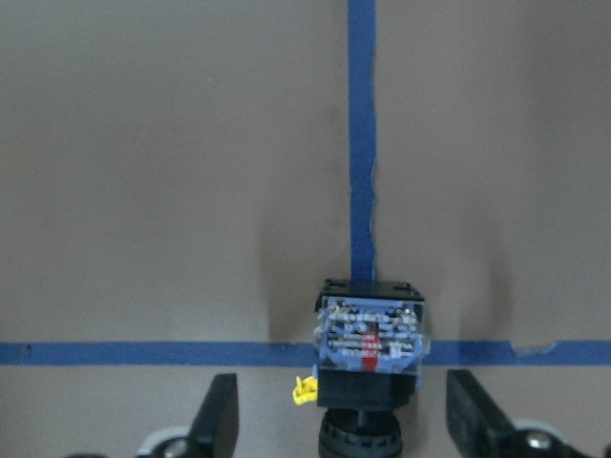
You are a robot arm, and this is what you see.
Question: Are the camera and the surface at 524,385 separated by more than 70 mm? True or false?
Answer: True

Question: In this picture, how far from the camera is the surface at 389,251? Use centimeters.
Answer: Roughly 16.4 cm

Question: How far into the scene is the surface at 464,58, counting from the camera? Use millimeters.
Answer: Roughly 154 mm

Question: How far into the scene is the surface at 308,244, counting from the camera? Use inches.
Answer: Roughly 6.6 in

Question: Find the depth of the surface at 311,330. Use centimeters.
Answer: Roughly 17.0 cm

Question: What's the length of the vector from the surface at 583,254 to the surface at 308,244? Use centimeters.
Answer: Roughly 9.9 cm

